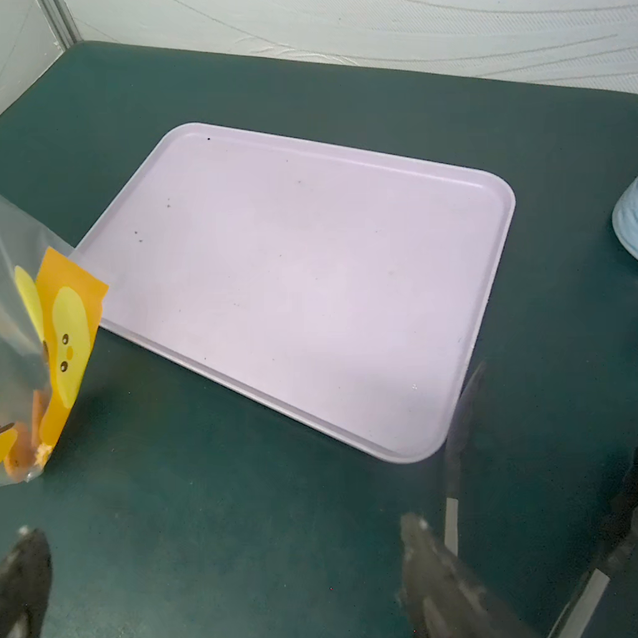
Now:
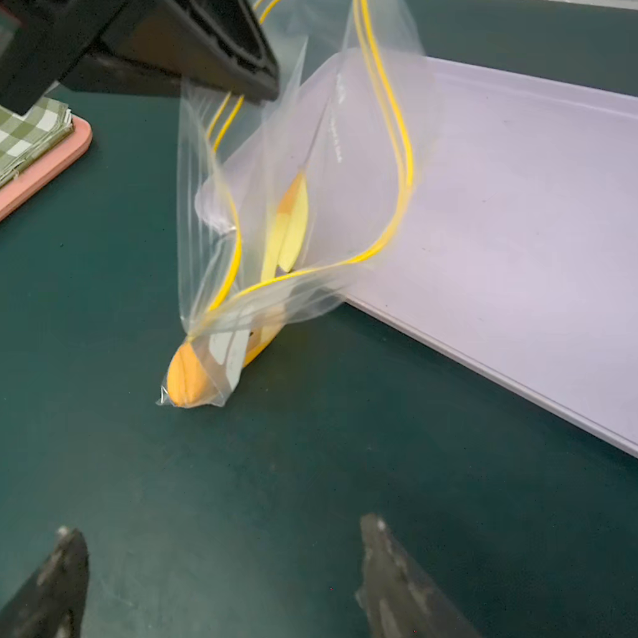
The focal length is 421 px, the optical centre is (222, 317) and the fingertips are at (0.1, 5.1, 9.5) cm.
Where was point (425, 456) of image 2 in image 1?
[230, 481]
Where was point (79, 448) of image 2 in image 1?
out of view
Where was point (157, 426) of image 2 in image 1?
[21, 503]
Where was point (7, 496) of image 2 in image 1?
out of view
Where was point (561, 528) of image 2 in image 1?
[318, 518]
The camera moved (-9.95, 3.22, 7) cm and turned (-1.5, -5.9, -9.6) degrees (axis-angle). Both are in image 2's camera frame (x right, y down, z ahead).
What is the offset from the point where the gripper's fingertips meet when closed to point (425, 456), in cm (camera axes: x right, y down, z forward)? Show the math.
In image 1: (230, 481)
Lens distortion: small
Without the rotation = (230, 481) rotated by (1.5, 5.9, 9.6) degrees = (247, 472)
Parallax in x = 247 - 425 = -178 px
Pixels from centre = 247 - 222 = 25 px
Depth = (focal length × move right - pixels from centre × move ahead) / parallax = (421 × (-9.95) - 25 × 7) / (-178) = (-4188.95 - 175) / (-178) = -4363.95 / (-178) = 24.5 cm
Right of the camera ≈ 11.8 cm
Down from the camera ≈ 7.6 cm
From the fingertips = (right, down, depth) - fingertips = (11.8, 7.6, 24.5) - (0.1, 5.1, 9.5) = (11.7, 2.5, 15.0) cm
Between the fingers? no
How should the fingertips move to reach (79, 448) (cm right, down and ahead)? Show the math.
In image 1: out of view, so can't triangulate
Depth ≈ 29.1 cm
Right of the camera ≈ -10.0 cm
Down from the camera ≈ 8.5 cm
From the fingertips = (right, down, depth) - fingertips = (-10.0, 8.5, 29.1) - (0.1, 5.1, 9.5) = (-10.1, 3.4, 19.6) cm
Between the fingers? no
